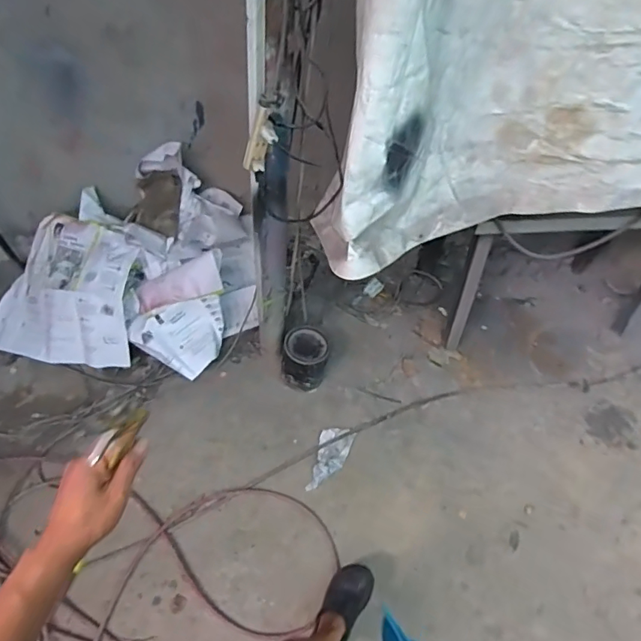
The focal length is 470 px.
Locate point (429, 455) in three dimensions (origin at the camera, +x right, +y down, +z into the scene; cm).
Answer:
(36.4, 46.4, 157.4)

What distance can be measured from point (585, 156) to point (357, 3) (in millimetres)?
662

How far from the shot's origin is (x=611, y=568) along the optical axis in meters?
1.369

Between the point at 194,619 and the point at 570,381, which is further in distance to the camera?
the point at 570,381

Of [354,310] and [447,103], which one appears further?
[354,310]

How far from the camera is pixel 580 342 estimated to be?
1961 millimetres

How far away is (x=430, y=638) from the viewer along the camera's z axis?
1.237m

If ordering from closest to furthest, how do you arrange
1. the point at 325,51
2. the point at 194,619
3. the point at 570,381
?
the point at 325,51, the point at 194,619, the point at 570,381

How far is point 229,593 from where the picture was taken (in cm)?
130.4

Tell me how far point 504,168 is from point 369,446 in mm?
931

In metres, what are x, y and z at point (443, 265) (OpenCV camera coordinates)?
(0.535, -0.227, 2.132)

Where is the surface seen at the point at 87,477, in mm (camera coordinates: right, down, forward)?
(-247, 168, 479)

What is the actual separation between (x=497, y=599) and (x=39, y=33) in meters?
2.193

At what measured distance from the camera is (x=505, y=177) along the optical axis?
1213 millimetres

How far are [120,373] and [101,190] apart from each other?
2.424 ft

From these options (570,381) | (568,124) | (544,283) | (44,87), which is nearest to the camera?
(568,124)

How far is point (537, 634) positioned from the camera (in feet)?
4.179

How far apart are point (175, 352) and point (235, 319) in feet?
0.930

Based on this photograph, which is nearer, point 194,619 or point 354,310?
point 194,619

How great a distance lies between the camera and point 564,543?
1.402 m

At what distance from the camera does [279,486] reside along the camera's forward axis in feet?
4.933

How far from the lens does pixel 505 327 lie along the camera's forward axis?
1.979m

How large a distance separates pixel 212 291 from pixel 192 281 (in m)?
0.084
